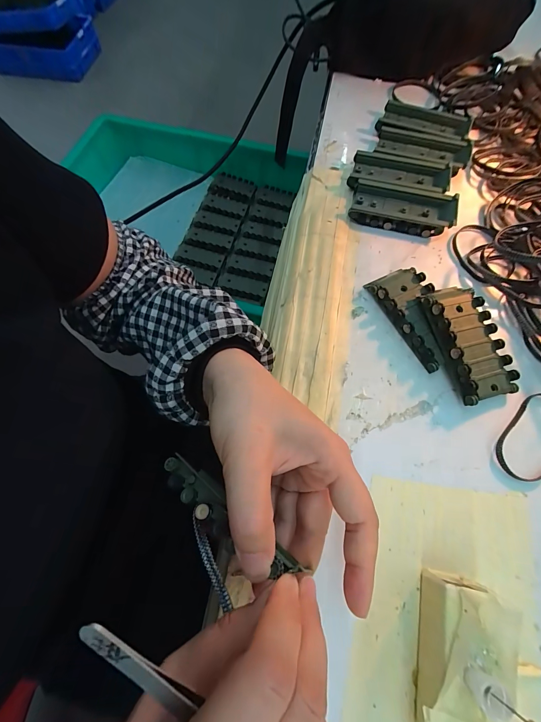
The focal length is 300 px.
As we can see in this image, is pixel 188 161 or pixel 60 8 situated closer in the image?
pixel 188 161

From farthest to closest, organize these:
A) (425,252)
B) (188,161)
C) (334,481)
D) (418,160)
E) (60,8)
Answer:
1. (60,8)
2. (188,161)
3. (418,160)
4. (425,252)
5. (334,481)

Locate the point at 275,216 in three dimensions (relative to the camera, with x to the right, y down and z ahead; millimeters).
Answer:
(12, -286, 617)

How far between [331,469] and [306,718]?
0.091m

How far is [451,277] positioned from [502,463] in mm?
167

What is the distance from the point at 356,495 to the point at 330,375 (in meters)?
0.104

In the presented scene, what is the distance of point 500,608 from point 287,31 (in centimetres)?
63.9

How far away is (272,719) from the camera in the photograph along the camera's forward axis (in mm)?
90

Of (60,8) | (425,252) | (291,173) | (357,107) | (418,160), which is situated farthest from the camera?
(60,8)

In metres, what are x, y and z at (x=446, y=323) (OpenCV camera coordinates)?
(0.136, -0.029, 0.232)

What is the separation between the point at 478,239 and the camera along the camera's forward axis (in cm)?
30.4

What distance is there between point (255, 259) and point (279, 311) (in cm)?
33.8

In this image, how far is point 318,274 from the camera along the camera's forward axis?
0.924ft

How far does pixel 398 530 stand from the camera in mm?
201

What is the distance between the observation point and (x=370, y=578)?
0.479 ft

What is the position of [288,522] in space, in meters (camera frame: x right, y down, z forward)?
(0.012, 0.100, 0.183)

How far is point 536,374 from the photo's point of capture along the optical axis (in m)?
0.241

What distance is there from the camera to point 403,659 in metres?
0.174

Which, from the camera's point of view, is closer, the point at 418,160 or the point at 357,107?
the point at 418,160

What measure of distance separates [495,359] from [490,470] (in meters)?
0.084

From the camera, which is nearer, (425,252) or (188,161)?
(425,252)

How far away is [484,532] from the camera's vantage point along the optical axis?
0.198 meters

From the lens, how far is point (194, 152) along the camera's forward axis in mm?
650
